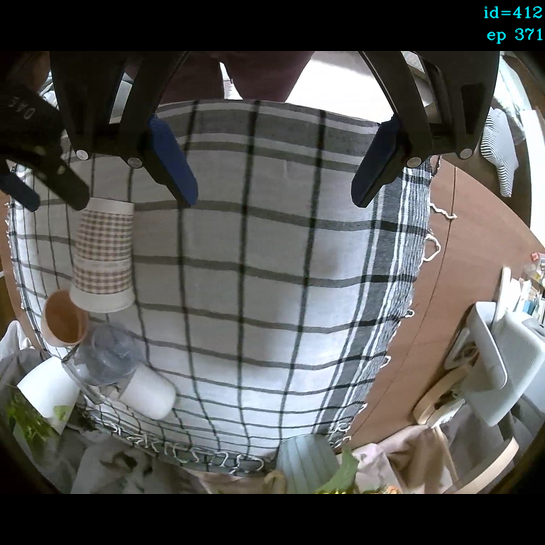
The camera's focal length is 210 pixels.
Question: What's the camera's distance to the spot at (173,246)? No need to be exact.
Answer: around 18 centimetres

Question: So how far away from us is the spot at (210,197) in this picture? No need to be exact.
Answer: around 17 centimetres

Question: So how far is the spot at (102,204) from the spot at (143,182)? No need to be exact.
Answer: around 5 centimetres

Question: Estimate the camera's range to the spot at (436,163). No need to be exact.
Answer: around 16 centimetres

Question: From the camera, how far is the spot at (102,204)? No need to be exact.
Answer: around 13 centimetres

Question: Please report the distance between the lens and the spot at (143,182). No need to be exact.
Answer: around 16 centimetres

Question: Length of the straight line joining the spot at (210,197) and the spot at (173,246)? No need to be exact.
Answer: around 6 centimetres

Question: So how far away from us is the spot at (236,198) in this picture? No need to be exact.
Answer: around 17 centimetres

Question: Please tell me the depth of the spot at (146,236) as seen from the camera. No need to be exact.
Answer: around 17 centimetres

